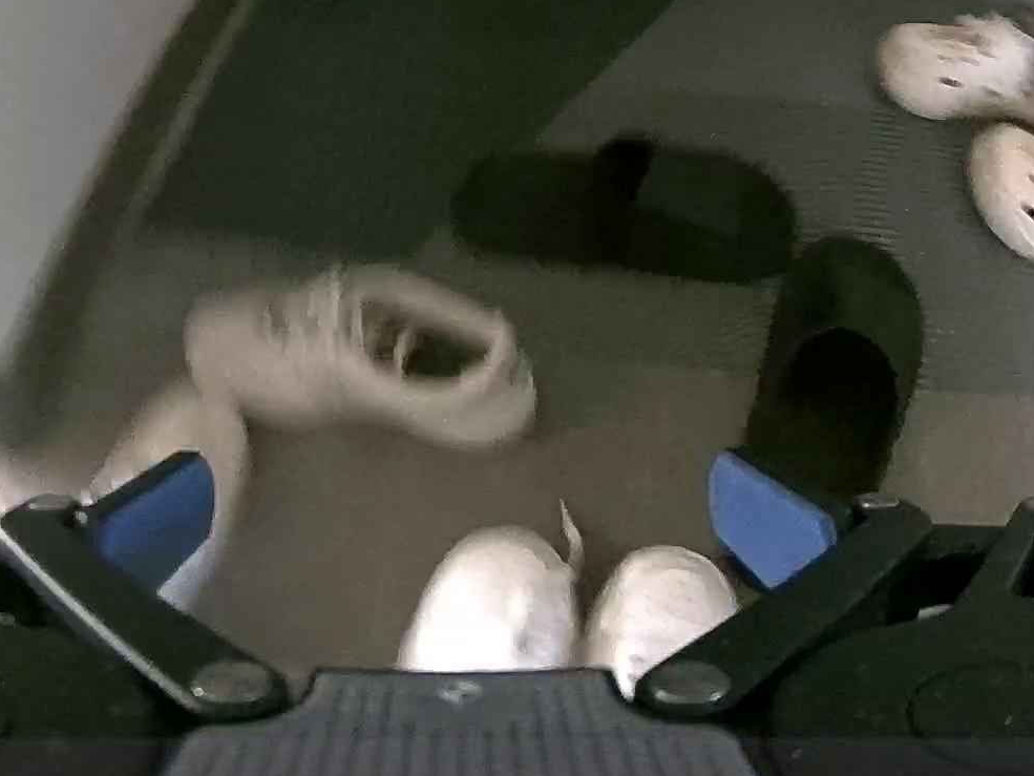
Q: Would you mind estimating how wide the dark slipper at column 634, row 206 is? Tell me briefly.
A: Around 110 mm across.
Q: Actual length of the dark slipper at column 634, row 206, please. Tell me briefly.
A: Looks like 290 mm.
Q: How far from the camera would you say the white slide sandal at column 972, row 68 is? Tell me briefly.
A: Estimated at 627 mm.
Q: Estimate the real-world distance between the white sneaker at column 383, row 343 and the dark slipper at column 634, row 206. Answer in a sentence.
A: It comes to 215 mm.
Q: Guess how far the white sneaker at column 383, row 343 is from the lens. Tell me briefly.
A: Roughly 550 mm from the viewpoint.
